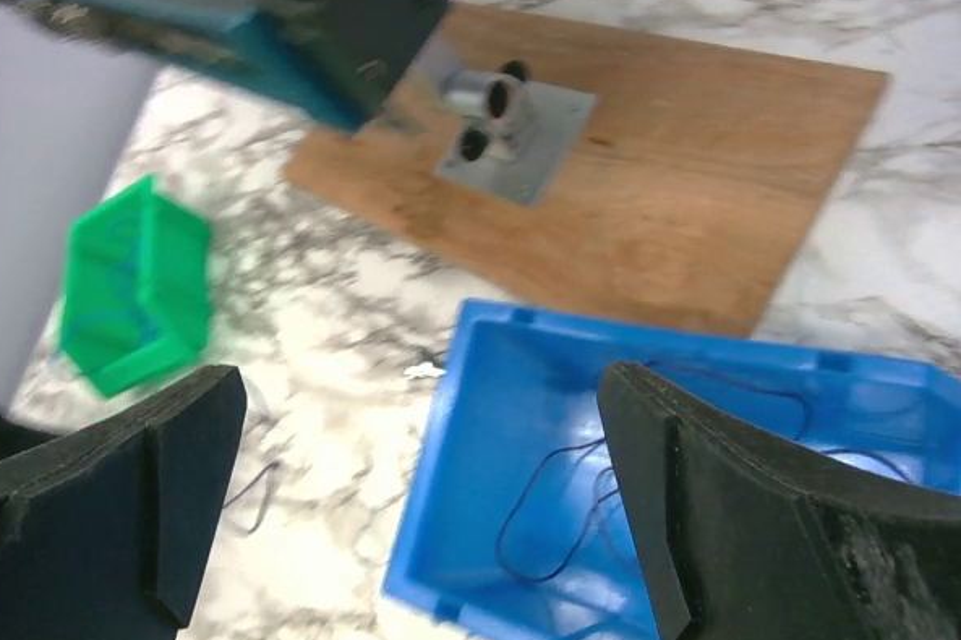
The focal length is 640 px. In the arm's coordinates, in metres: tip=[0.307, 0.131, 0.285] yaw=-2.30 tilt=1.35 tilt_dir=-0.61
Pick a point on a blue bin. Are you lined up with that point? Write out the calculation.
Blue bin: pixel (516, 397)
Spot straight below the gripper: (651, 505)
Offset right in the picture ≈ -0.057 m
Offset up in the picture ≈ 0.058 m
Picture right, in the arm's axes = (cos(yaw), sin(yaw)) = (cos(-2.30), sin(-2.30)) = (-0.666, -0.746)
Picture up, in the arm's axes = (-sin(yaw), cos(yaw)) = (0.746, -0.666)
Move = offset right × picture right + offset up × picture up = -0.057 × (-0.666, -0.746) + 0.058 × (0.746, -0.666) = (0.081, 0.004) m
Target = tip + move = (0.307, 0.131) + (0.081, 0.004) = (0.388, 0.135) m
Length of the move = √(0.081² + 0.004²) = 0.081 m
Lined up (within 0.02 m)? 0.081 ≥ 0.02, so no
